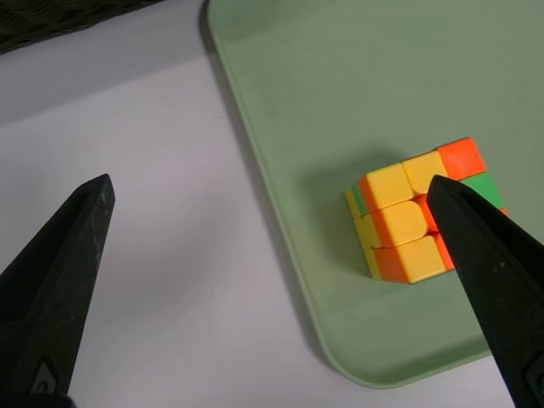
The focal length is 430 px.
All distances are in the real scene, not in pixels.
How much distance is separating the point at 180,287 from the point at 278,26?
0.178 meters

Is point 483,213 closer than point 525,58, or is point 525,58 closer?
point 483,213

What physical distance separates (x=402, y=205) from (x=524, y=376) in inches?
4.75

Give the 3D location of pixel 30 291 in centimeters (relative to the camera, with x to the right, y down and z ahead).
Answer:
(-4.5, 1.6, 7.6)

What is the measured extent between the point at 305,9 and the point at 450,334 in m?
0.219

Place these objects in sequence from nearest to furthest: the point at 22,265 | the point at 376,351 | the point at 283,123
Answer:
the point at 22,265
the point at 376,351
the point at 283,123

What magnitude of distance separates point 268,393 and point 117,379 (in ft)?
0.288

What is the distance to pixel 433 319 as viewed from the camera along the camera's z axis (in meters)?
0.249

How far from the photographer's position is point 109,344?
0.795 ft

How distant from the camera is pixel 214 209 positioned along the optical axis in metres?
0.258

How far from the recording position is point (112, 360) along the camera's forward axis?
24.1 cm

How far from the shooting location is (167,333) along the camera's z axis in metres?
0.245

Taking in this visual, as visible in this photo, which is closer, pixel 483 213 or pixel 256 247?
pixel 483 213

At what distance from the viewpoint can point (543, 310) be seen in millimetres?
81

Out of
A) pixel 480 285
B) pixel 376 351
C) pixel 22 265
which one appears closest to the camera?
pixel 22 265

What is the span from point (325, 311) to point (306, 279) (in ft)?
0.070

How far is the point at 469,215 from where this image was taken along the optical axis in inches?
4.19

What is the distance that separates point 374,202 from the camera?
206mm

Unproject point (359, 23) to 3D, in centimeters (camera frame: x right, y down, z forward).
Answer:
(5.6, -11.7, 28.0)

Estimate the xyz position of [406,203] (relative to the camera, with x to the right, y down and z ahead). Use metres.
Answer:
(0.062, 0.000, 0.203)

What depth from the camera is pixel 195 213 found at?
0.257m

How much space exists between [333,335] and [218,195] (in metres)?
0.106

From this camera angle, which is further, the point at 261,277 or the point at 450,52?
the point at 450,52
